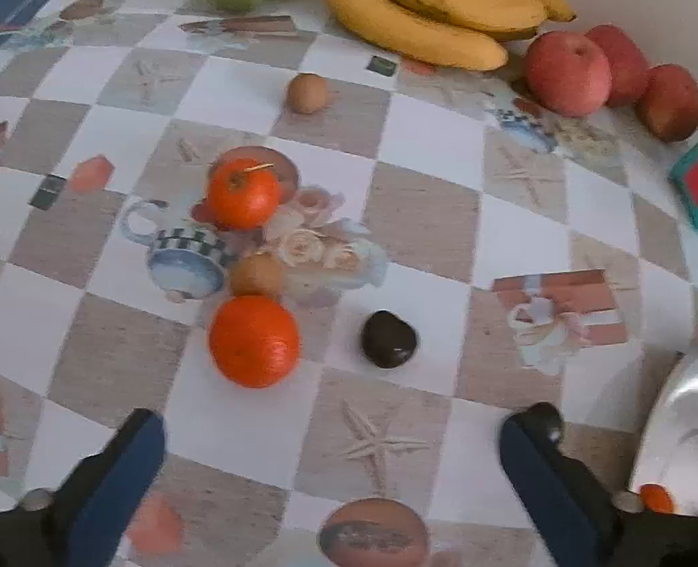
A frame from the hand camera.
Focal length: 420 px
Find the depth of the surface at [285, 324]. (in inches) ~6.7 inches
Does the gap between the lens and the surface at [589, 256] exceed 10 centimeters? yes
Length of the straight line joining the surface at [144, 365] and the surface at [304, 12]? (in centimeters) ~30.0 centimeters
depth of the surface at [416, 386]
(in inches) ~7.8 inches
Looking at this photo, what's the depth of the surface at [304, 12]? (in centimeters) ~29.7 centimeters
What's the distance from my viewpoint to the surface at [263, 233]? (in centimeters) ~21.6 centimeters
